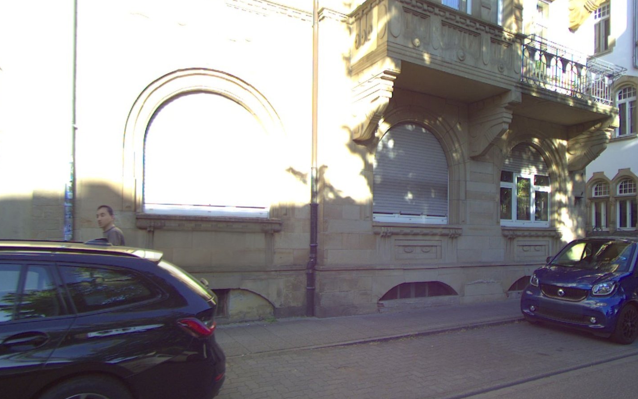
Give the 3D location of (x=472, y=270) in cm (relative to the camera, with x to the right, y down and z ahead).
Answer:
(336, 148, 935)

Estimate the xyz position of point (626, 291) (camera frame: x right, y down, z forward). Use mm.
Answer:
(4593, 1322, 6279)

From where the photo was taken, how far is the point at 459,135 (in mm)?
9490

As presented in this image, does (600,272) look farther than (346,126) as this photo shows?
No

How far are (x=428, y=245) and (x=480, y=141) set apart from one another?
2400 millimetres

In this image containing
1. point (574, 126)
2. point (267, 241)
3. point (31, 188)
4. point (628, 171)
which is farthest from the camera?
point (628, 171)

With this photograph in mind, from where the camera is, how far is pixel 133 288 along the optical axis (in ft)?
10.8

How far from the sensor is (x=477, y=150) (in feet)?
30.5

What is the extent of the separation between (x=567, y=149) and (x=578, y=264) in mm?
5328

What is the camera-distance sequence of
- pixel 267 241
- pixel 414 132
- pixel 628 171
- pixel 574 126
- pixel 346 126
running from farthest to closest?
pixel 628 171 → pixel 574 126 → pixel 414 132 → pixel 346 126 → pixel 267 241

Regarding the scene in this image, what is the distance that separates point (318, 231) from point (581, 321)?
14.5ft

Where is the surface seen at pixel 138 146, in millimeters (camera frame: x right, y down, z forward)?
(-2749, -763, 6955)

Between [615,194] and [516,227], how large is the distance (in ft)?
33.7

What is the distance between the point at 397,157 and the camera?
8.97 meters

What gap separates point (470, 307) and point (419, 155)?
10.3 feet

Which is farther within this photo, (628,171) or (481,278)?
(628,171)

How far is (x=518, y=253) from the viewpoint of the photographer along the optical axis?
10240mm

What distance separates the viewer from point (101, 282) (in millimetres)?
3164

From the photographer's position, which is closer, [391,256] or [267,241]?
[267,241]

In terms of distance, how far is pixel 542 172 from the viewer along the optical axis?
449 inches

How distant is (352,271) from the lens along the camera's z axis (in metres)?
7.91

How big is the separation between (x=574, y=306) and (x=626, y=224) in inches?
522

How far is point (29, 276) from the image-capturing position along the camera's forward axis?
2880 mm
